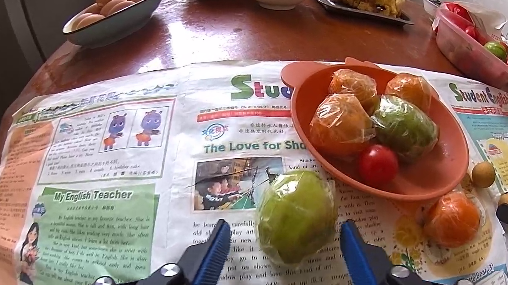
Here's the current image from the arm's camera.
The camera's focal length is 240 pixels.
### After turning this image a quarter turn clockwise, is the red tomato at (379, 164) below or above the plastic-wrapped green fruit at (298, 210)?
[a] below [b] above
a

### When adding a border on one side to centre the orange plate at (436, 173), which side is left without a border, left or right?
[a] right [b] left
b

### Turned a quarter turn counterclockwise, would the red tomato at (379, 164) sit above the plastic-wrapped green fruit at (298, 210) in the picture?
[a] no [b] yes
b

